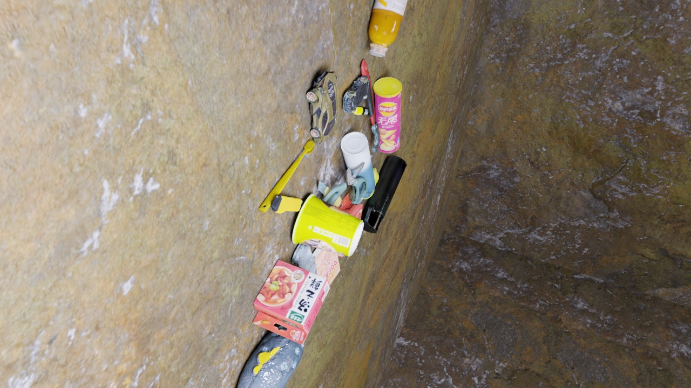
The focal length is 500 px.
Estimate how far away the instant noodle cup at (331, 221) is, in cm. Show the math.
Edges: (297, 214), (360, 238)
Physical size across the view ~ 14.0 cm
Apparent size = sqrt((360 - 297)**2 + (238 - 214)**2) = 67 px
Depth = focal length * physical size / apparent size = 500 * 14.0 / 67 = 104.5 cm
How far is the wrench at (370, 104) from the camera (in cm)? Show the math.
Edges: (363, 59), (377, 151)
Physical size across the view ~ 22.7 cm
Apparent size = sqrt((377 - 363)**2 + (151 - 59)**2) = 93 px
Depth = focal length * physical size / apparent size = 500 * 22.7 / 93 = 122.0 cm
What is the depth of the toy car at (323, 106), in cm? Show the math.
Edges: (321, 73), (321, 142)
Physical size across the view ~ 13.2 cm
Apparent size = 142 - 73 = 69 px
Depth = focal length * physical size / apparent size = 500 * 13.2 / 69 = 95.7 cm
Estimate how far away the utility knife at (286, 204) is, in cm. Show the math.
Edges: (272, 202), (300, 207)
Physical size across the view ~ 5.6 cm
Apparent size = sqrt((300 - 272)**2 + (207 - 202)**2) = 28 px
Depth = focal length * physical size / apparent size = 500 * 5.6 / 28 = 100.0 cm
